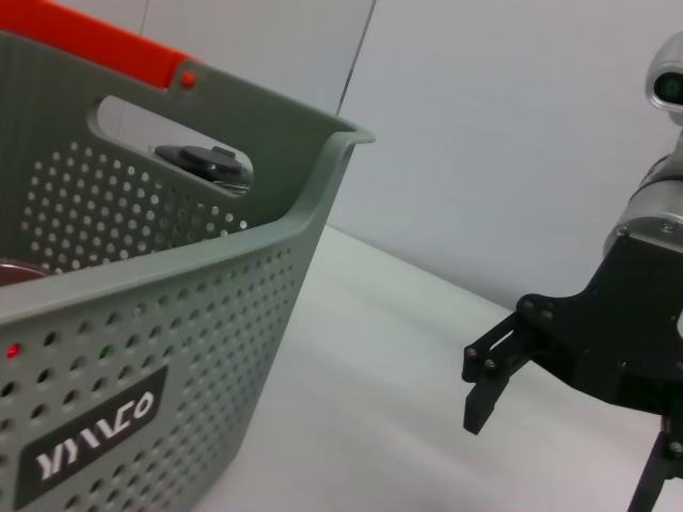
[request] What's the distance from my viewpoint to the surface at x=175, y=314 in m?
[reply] 0.202
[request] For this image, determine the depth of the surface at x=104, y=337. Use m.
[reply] 0.172
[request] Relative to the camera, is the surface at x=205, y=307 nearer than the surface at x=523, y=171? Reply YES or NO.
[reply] YES.
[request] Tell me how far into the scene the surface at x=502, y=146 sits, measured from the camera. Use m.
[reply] 0.793
